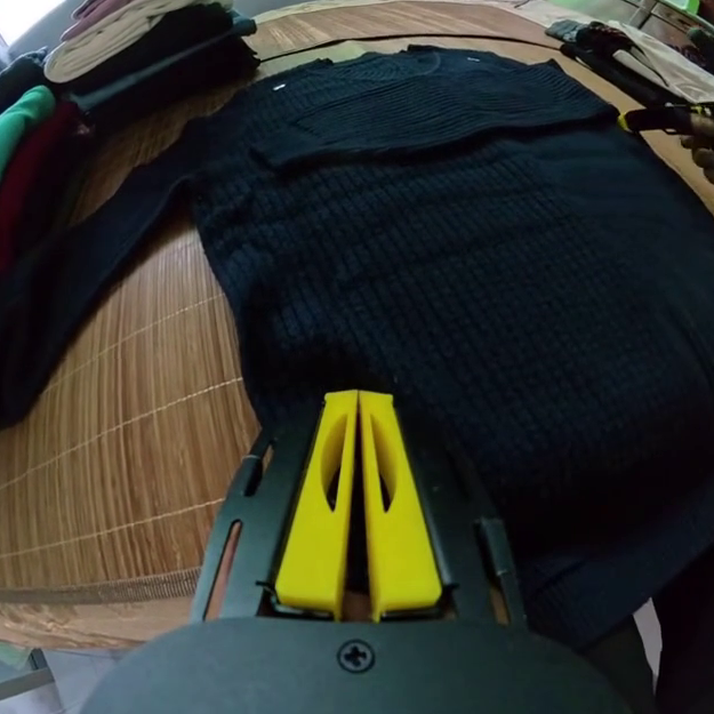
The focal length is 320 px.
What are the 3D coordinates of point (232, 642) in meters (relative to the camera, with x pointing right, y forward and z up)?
(-0.022, 0.039, -0.049)

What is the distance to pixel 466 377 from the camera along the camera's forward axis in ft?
0.637

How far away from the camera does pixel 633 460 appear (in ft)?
0.523

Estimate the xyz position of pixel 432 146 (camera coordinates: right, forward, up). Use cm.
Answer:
(7.5, 29.3, 21.8)

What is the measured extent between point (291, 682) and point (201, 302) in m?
0.279

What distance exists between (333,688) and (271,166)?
1.255 ft

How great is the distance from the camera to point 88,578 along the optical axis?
170mm

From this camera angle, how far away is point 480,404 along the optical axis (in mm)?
185

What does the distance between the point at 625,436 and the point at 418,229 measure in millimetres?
216

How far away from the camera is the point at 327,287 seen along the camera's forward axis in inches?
9.35

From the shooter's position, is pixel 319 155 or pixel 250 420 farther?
pixel 319 155

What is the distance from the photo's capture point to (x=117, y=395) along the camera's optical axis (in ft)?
0.774

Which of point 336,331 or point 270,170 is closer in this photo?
point 336,331

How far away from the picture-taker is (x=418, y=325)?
214mm

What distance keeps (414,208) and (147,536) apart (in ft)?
1.103

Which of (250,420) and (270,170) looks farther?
(270,170)

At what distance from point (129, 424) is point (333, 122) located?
381 millimetres

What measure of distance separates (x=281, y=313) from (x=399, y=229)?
11.6 cm

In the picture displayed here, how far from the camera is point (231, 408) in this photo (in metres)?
0.218

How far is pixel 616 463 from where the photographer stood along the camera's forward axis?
160 mm

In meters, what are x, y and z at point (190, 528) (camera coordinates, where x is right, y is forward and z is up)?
(-0.117, 0.184, -0.114)
